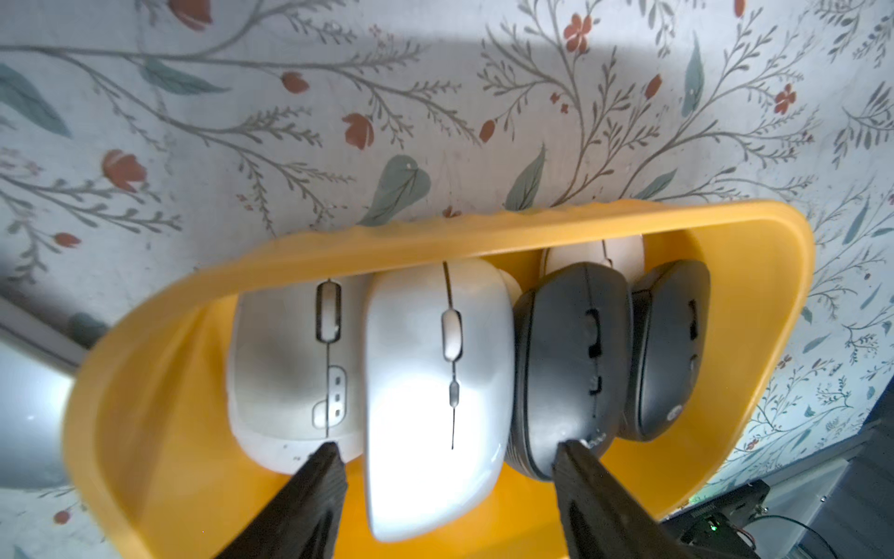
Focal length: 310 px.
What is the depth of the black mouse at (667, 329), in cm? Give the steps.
Physical size ≈ 8.0 cm
Edge pixels: (659, 435), (673, 261)
Size in the image = √((673 - 659)² + (435 - 261)²) = 175 px
Distance from the camera = focal length × physical size / size in the image = 310 × 8.0 / 175 = 14.2 cm
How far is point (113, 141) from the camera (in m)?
0.10
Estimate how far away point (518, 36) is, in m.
0.12
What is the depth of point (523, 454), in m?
0.12
